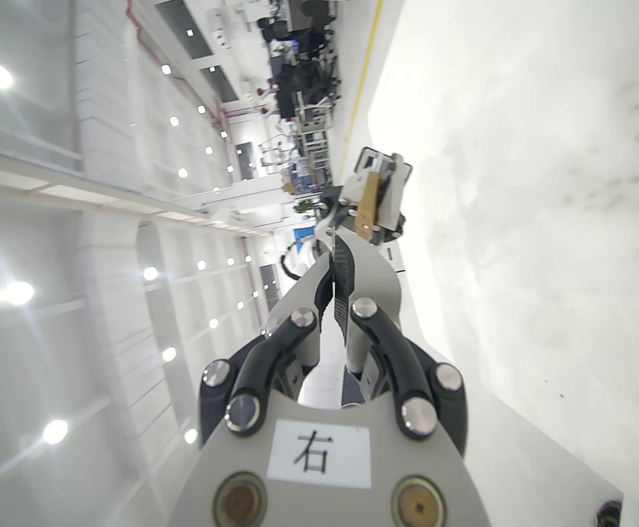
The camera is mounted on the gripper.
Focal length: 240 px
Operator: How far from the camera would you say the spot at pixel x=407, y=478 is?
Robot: ~0.05m
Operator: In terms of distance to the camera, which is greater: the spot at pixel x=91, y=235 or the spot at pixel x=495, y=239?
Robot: the spot at pixel x=91, y=235
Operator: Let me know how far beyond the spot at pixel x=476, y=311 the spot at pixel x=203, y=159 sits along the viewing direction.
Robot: ~4.87m
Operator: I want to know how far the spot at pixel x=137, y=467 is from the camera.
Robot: ~2.62m
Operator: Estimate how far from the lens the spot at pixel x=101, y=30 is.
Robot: ~2.78m
